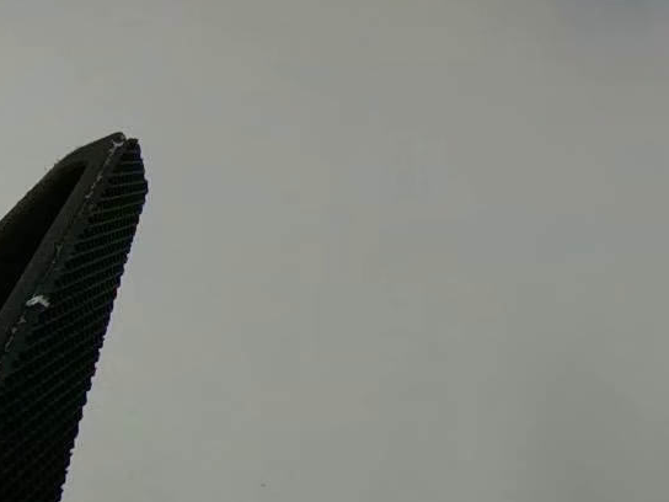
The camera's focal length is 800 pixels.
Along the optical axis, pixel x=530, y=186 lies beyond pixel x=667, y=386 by 7.8cm.
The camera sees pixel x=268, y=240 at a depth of 31.6cm.
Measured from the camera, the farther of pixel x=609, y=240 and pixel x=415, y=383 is pixel x=609, y=240.
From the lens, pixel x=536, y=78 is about 40.0cm away.
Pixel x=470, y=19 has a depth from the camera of 44.9cm.
